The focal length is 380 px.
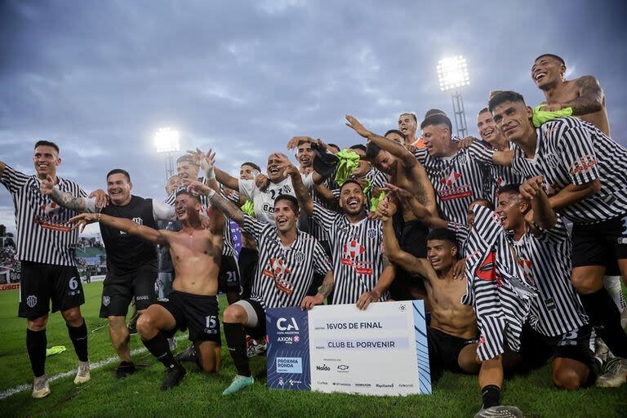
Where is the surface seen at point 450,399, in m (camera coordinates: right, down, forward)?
(1.13, 1.57, 3.17)

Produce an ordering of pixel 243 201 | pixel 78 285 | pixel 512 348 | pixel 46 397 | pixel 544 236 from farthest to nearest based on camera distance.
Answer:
pixel 243 201
pixel 78 285
pixel 46 397
pixel 544 236
pixel 512 348

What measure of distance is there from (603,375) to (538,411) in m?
0.88

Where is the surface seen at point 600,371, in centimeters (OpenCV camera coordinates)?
(261, 148, 350)

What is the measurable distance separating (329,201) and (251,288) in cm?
179

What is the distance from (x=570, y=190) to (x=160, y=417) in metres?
4.11

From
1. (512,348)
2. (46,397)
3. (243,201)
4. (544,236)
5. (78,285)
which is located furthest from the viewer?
(243,201)

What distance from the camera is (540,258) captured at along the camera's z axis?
3709 millimetres

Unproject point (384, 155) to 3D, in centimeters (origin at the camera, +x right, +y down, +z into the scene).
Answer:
(91, -69, 497)

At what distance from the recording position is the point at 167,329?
15.4 ft

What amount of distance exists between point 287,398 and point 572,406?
2295mm

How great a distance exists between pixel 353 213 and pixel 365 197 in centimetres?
49

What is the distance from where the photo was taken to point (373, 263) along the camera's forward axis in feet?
14.6

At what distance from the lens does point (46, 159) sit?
5.34 meters

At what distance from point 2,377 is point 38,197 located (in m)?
2.68

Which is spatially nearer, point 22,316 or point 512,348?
point 512,348

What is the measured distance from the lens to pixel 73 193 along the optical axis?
5.54 metres

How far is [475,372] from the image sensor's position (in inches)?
148

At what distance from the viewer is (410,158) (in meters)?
4.79

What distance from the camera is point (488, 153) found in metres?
4.72

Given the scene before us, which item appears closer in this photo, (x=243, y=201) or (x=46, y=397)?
(x=46, y=397)

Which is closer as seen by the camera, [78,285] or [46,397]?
[46,397]

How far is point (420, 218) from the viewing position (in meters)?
4.64
